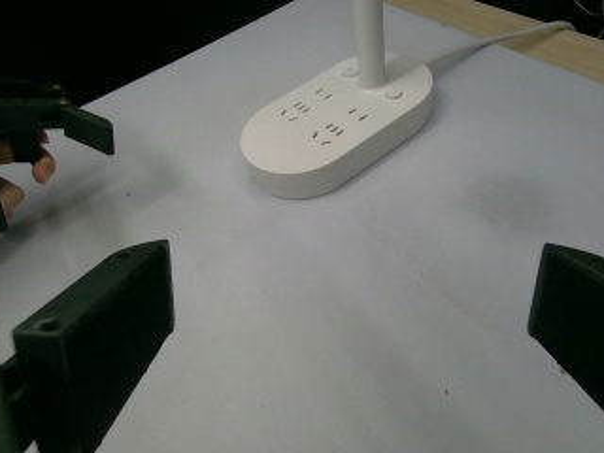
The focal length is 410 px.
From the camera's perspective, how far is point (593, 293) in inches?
2.99

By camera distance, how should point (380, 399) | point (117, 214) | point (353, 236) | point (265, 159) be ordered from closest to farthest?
point (380, 399) → point (353, 236) → point (265, 159) → point (117, 214)

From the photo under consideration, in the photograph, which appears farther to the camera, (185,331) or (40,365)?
(185,331)

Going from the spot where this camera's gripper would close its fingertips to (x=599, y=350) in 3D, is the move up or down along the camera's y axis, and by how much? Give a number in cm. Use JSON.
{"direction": "down", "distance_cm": 1.7}

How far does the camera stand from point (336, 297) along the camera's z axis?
265 millimetres

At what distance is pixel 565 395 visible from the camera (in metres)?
0.205

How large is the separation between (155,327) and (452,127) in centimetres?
31.9

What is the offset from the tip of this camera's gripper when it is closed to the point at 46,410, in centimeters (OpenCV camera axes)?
(-4.9, 2.1, -5.0)

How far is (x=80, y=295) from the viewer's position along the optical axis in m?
0.071

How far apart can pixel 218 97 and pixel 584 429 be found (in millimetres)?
410

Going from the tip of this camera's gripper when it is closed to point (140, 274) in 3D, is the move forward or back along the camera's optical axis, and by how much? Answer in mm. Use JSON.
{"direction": "back", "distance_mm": 32}

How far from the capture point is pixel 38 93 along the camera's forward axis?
0.301 metres

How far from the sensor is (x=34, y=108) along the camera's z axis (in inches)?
11.37

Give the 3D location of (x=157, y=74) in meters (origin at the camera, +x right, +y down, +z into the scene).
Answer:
(-0.175, -0.184, 0.499)

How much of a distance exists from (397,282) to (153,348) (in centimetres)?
20.2

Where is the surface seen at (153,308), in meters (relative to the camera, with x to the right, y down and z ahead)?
(-0.030, 0.017, 0.085)

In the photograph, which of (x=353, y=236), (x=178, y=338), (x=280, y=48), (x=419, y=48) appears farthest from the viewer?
(x=280, y=48)

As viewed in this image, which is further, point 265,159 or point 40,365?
point 265,159

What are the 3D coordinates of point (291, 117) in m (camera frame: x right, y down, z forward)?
(-0.008, -0.090, 0.342)

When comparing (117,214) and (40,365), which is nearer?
(40,365)

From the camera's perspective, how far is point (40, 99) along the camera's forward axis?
29.5 centimetres

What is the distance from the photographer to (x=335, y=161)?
0.990 feet

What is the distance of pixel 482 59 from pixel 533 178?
16.2 centimetres

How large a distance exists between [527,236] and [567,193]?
4.9 cm

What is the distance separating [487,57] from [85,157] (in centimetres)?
41.3

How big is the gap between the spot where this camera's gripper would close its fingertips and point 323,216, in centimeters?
19.8

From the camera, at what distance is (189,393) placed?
24.5cm
